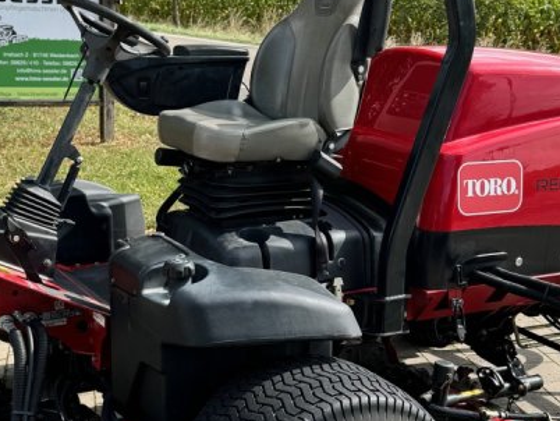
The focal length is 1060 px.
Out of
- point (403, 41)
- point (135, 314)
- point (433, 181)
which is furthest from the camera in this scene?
point (403, 41)

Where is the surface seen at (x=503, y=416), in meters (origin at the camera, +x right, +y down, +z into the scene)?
(0.73, 0.67, 3.45)

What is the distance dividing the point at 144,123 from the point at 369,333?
24.7 feet

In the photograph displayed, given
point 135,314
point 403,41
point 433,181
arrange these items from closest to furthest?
point 135,314, point 433,181, point 403,41

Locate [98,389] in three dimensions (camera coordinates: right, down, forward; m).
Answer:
(-0.56, 0.55, 3.21)

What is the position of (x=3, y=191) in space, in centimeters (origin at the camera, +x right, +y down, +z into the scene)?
(-194, -13, 739)

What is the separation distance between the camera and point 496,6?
1533cm

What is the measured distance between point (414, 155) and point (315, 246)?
0.40m

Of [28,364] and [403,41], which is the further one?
[403,41]

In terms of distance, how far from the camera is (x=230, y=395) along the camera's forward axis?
2.68 meters

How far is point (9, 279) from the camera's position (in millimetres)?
2978

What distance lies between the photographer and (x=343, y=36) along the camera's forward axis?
3.46m

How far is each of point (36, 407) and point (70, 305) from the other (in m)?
0.36

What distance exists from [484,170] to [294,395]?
1.12 metres

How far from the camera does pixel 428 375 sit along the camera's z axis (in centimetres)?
375

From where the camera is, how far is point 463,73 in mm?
3098

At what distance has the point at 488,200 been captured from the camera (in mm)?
3401

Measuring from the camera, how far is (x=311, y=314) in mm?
2733

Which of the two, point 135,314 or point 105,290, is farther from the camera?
point 105,290

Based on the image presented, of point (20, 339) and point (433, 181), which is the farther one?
point (433, 181)

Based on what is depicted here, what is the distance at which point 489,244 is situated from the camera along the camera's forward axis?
3448 millimetres

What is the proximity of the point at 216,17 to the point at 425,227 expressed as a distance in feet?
67.4

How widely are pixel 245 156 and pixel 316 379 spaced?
763 millimetres
